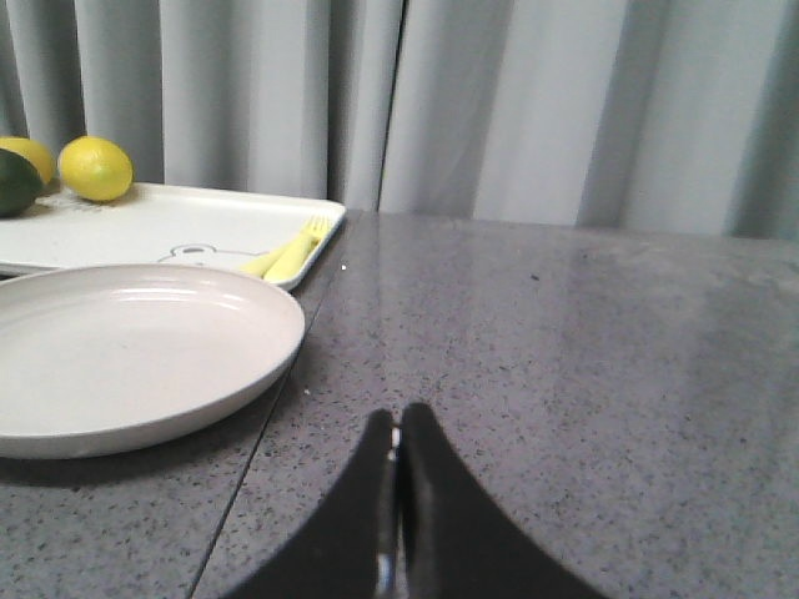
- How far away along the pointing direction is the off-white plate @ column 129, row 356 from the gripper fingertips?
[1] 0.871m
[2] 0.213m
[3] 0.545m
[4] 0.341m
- 2
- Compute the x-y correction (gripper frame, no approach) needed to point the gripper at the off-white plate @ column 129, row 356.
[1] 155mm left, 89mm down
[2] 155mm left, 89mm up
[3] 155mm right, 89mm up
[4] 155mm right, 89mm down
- 1
